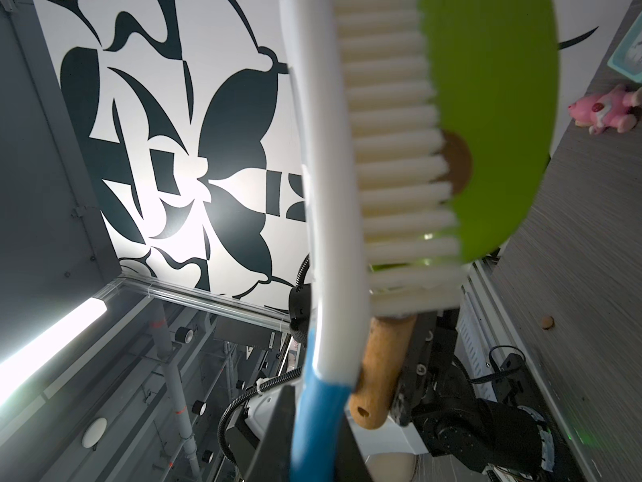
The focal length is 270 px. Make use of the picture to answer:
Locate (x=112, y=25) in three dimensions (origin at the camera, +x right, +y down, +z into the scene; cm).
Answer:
(-38.3, -36.9, 48.2)

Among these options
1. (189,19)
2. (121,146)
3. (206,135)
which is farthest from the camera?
(121,146)

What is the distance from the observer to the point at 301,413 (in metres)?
0.060

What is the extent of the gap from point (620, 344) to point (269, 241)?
21.82 inches

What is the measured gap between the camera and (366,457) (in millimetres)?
635

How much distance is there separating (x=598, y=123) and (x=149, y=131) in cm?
71.7

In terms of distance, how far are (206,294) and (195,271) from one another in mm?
74

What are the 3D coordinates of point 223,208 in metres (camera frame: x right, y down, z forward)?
(-0.226, -0.069, 0.616)

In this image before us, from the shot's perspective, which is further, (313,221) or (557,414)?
(557,414)

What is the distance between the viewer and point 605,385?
263 mm

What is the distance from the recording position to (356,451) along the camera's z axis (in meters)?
0.067

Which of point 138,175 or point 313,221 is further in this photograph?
point 138,175

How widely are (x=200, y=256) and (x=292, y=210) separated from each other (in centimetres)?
29.5

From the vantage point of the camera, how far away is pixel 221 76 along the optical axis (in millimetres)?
489

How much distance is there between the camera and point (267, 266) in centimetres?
67.2

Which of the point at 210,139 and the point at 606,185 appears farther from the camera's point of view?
the point at 210,139

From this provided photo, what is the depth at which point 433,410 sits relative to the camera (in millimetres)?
299

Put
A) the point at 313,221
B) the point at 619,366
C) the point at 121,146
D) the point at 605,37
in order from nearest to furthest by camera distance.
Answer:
the point at 313,221 → the point at 619,366 → the point at 605,37 → the point at 121,146

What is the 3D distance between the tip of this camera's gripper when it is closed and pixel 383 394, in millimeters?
42

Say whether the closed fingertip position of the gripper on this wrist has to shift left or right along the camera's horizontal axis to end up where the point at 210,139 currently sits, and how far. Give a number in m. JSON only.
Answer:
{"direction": "left", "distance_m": 0.224}

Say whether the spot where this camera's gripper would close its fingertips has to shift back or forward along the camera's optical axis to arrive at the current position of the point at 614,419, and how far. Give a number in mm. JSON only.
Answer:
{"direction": "forward", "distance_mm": 154}

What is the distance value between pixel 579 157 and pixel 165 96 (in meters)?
0.669

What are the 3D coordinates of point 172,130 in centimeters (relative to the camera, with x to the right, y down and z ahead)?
(-30.9, -21.4, 55.2)

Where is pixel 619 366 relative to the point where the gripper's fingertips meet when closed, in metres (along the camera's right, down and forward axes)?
(0.274, 0.055, 0.159)

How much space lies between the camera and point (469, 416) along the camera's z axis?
0.985 ft

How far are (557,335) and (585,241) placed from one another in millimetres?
106

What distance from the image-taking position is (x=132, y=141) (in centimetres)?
58.2
